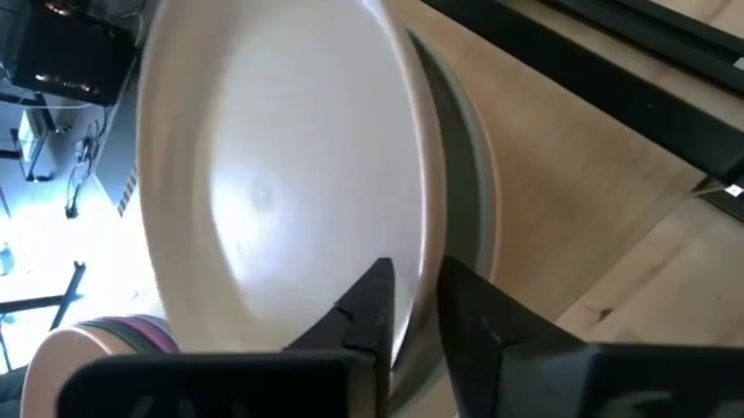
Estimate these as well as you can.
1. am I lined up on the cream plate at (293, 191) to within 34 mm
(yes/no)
No
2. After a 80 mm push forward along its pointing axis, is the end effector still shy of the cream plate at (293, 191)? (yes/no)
No
